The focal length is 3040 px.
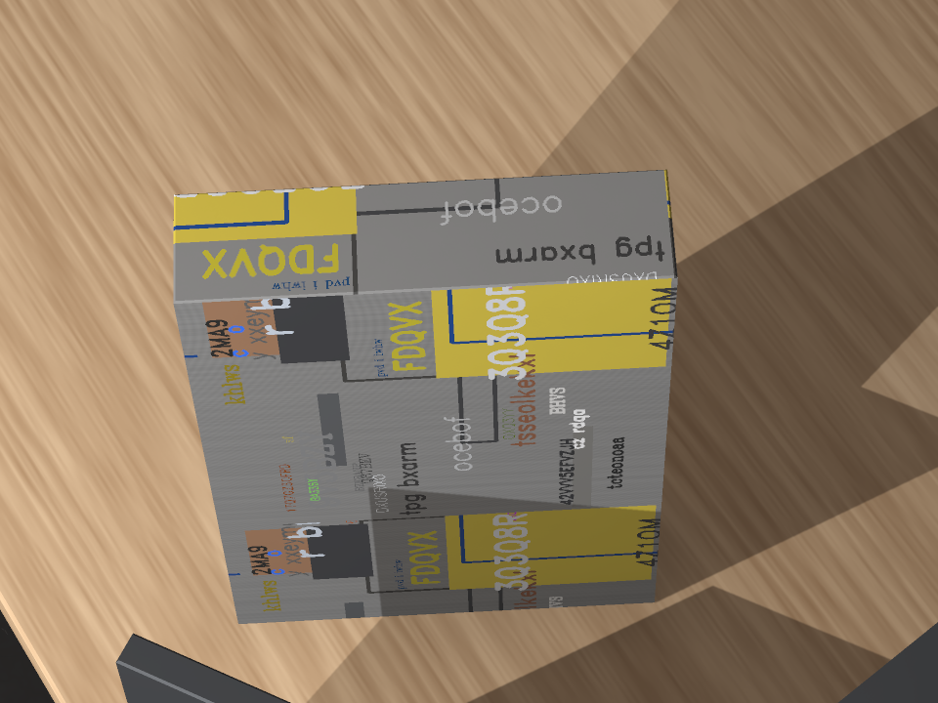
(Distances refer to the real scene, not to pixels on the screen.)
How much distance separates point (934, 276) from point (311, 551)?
363mm

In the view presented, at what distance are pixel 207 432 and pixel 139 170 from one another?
326mm

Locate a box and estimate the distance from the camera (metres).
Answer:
[432, 391], 1.252 metres

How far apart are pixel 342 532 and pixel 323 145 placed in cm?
28.5

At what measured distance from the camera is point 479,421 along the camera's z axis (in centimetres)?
127.6

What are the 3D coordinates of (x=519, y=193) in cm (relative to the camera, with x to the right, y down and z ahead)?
(2.0, -6.2, 120.5)

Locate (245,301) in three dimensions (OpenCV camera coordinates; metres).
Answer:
(-0.087, -0.020, 1.185)

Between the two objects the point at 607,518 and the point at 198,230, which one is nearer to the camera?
the point at 198,230

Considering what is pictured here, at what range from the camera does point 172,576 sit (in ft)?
4.755

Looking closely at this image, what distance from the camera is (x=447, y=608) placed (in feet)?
4.696

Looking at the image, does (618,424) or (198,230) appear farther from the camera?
(618,424)

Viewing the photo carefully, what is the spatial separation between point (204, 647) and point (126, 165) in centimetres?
27.8

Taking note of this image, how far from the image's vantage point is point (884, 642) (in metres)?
1.424

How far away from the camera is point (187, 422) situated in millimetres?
1492

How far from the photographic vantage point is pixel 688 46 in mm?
1600

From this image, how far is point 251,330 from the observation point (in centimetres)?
120.4

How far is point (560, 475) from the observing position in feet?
4.334
